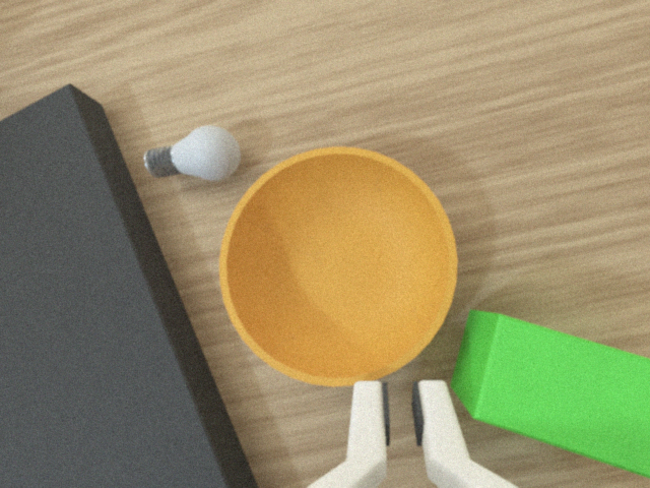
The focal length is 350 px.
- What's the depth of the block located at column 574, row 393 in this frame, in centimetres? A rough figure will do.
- 10 centimetres
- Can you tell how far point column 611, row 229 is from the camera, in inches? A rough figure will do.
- 6 inches
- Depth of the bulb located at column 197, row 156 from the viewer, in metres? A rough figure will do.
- 0.16 metres
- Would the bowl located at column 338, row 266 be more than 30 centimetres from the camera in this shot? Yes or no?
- no
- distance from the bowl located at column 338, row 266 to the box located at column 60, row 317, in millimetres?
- 122 millimetres
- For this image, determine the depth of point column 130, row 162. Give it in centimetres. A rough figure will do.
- 19 centimetres
